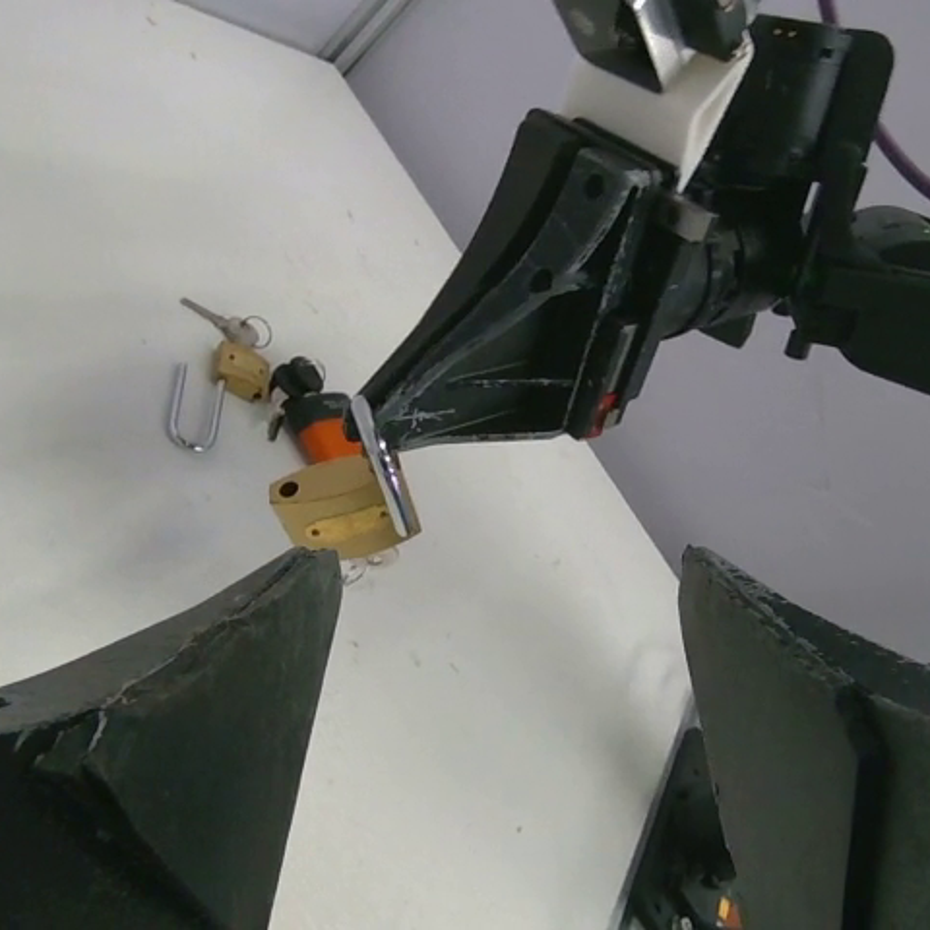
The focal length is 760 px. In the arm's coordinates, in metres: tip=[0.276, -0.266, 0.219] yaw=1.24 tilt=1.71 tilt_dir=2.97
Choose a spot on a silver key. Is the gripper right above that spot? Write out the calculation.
Silver key: pixel (237, 330)
Going straight down, the gripper lands at: (39, 870)
Error right in the image ≈ -0.038 m (measured parallel to the ground, though from here the point appears right of the landing spot)
Error up in the image ≈ 0.285 m
Image right, in the arm's axes = (cos(yaw), sin(yaw)) = (cos(1.24), sin(1.24)) = (0.325, 0.946)
Image up, in the arm's axes = (-sin(yaw), cos(yaw)) = (-0.946, 0.325)
Move = error right × image right + error up × image up = -0.038 × (0.325, 0.946) + 0.285 × (-0.946, 0.325) = (-0.282, 0.057) m
Goal = tip + move = (0.276, -0.266) + (-0.282, 0.057) = (-0.006, -0.209) m
Length of the move = √((-0.282)² + 0.057²) = 0.288 m
Lined up (within 0.02 m)? 0.288 ≥ 0.02, so no
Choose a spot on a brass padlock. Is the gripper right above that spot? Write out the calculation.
Brass padlock: pixel (328, 504)
Going straight down, the gripper lands at: (39, 870)
Error right in the image ≈ 0.007 m
Error up in the image ≈ 0.100 m
Image right, in the arm's axes = (cos(yaw), sin(yaw)) = (cos(1.24), sin(1.24)) = (0.325, 0.946)
Image up, in the arm's axes = (-sin(yaw), cos(yaw)) = (-0.946, 0.325)
Move = error right × image right + error up × image up = 0.007 × (0.325, 0.946) + 0.100 × (-0.946, 0.325) = (-0.092, 0.039) m
Goal = tip + move = (0.276, -0.266) + (-0.092, 0.039) = (0.184, -0.227) m
Length of the move = √((-0.092)² + 0.039²) = 0.100 m
Lined up (within 0.02 m)? 0.100 ≥ 0.02, so no
